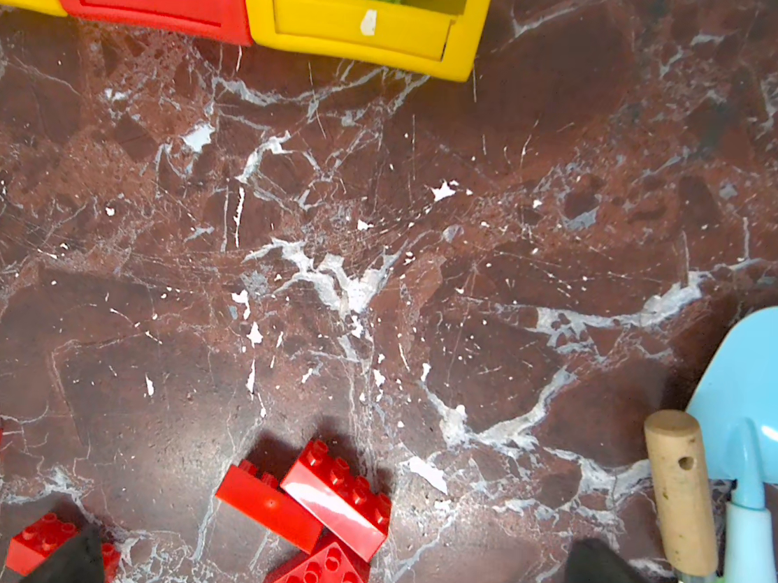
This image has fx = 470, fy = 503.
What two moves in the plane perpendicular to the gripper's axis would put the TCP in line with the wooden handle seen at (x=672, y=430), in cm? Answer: Aligning the claw with the wooden handle seen at (x=672, y=430) in the gripper's own frame takes 16.7 cm to the right and 7.0 cm down.
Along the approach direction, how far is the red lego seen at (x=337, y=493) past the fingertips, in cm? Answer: The red lego seen at (x=337, y=493) is 12.7 cm ahead.
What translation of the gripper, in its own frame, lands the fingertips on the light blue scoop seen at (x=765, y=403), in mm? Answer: In the end effector's own frame, reaching the light blue scoop seen at (x=765, y=403) takes a move of 224 mm to the right, 68 mm down and 124 mm forward.
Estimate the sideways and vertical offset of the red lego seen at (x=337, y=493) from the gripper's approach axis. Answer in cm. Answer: The in-plane displacement from the gripper axis to the red lego seen at (x=337, y=493) amounts to 0.8 cm to the right and 12.8 cm down.
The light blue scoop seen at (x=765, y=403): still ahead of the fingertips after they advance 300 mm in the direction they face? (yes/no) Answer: No
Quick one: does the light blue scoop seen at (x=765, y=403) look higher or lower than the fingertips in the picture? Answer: The light blue scoop seen at (x=765, y=403) is higher in the picture.
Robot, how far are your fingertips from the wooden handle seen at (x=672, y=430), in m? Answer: Estimated at 0.212 m.
